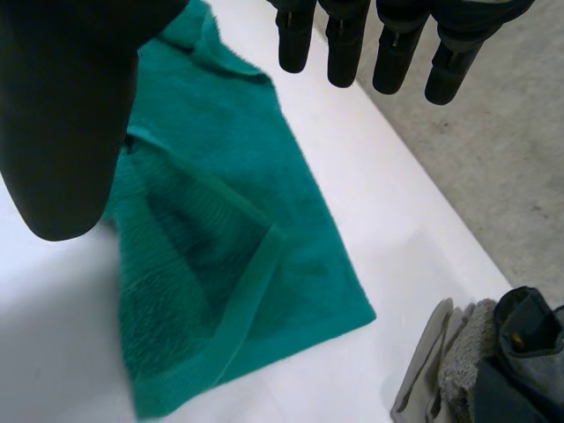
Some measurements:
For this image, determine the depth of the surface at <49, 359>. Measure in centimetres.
Around 16.7 cm
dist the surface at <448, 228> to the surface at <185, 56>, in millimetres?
Around 472 mm
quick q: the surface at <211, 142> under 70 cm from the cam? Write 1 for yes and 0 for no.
1
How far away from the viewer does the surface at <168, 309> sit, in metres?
Around 0.214 m
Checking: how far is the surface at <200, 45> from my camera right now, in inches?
Around 14.6 in
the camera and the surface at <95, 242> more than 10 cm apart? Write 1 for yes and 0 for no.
1
